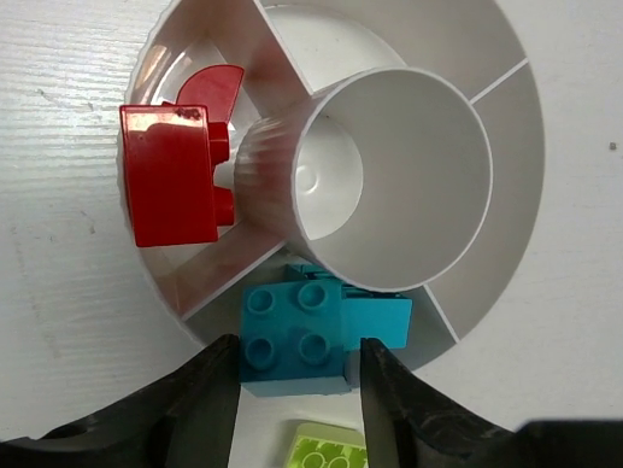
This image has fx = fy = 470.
Seen from the wrist camera, is moving the red brick at <175, 171> toward the cyan brick at <301, 335> a move to the right or to the left? Return JSON. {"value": "right"}
Given that the cyan brick at <301, 335> won't move, must the white dish at <507, 181> go left or right to reach it? Return JSON. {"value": "left"}
Image-space vertical direction of the cyan brick at <301, 335> relative to the red brick at <175, 171>: up or down? Return JSON. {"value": "down"}
The cyan brick at <301, 335> is the goal: which vertical direction on screen gets the white dish at <507, 181> there? Return JSON. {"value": "down"}
After a forward step of 3.5 cm, would the gripper's fingertips sit short of the red brick at <175, 171>? Return JSON. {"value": false}
To reach the red brick at <175, 171>, which is stationary, would the white dish at <507, 181> move closer to the camera or farther from the camera? Return JSON. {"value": "closer"}
